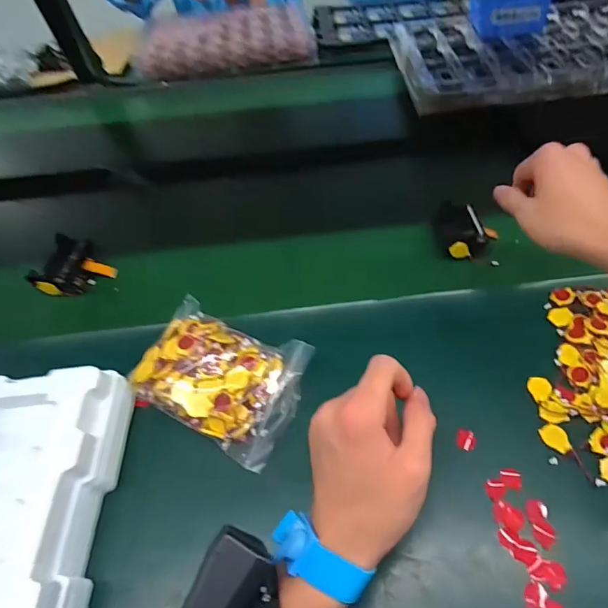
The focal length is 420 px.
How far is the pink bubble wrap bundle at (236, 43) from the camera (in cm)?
93.1
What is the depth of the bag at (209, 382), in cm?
38.3
